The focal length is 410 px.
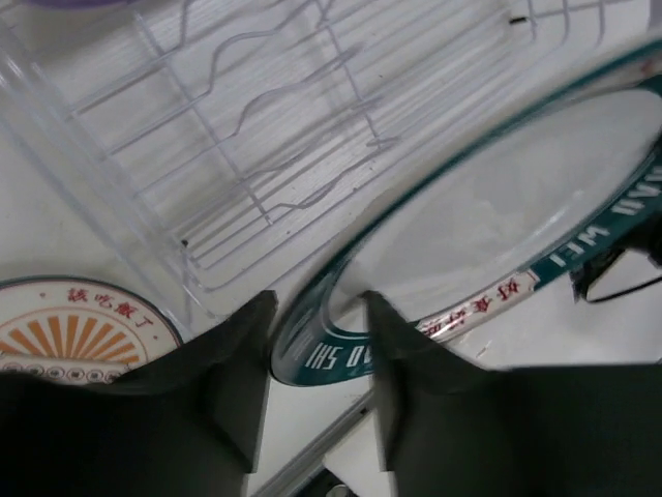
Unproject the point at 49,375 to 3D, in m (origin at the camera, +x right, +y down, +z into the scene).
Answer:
(-0.203, 0.086, 0.285)

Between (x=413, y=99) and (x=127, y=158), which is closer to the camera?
(x=127, y=158)

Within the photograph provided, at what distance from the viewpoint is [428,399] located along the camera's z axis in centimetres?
6.4

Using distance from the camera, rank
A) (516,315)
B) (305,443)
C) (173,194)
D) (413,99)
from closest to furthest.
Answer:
(173,194) < (413,99) < (305,443) < (516,315)

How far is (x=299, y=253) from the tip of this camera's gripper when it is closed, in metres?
0.208

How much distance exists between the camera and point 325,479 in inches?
18.66

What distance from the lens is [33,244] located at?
0.860 ft

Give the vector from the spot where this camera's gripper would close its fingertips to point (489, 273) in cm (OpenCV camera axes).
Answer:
(8.0, -0.7, 4.3)

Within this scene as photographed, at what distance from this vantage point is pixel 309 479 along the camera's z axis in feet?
1.522

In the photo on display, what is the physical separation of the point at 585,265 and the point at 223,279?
50.6 cm

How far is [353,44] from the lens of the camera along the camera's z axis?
0.315m

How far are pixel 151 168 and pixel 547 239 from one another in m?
0.250

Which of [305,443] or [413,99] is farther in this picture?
[305,443]

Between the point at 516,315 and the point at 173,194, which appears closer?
the point at 173,194

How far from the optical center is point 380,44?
32.5cm

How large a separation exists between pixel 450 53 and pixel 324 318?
1.017 ft

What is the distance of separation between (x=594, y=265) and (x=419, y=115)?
0.394 m

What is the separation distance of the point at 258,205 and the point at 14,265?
0.167m

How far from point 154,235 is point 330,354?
0.192 m

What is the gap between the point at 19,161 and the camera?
0.802 ft

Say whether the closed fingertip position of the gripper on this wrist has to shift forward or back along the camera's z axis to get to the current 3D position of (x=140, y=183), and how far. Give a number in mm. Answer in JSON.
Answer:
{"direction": "forward", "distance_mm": 130}

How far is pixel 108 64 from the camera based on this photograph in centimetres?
24.9

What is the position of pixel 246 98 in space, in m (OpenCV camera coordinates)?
(-0.063, -0.113, 0.293)

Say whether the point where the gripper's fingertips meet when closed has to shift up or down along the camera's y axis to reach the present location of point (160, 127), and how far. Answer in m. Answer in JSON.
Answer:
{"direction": "up", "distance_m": 0.102}

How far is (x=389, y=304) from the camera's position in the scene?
0.425ft

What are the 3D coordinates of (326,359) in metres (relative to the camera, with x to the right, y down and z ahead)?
(-0.003, 0.043, 0.165)

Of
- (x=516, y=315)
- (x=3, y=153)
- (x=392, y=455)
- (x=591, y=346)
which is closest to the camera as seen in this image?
(x=392, y=455)
